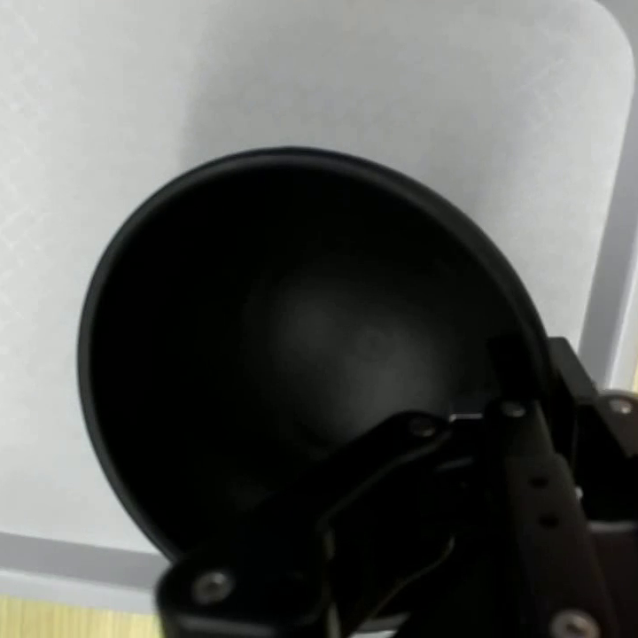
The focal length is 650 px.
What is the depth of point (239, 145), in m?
0.264
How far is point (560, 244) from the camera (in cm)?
26.8
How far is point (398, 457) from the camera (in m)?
0.114
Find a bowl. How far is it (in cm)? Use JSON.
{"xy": [308, 311], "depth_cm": 20.7}
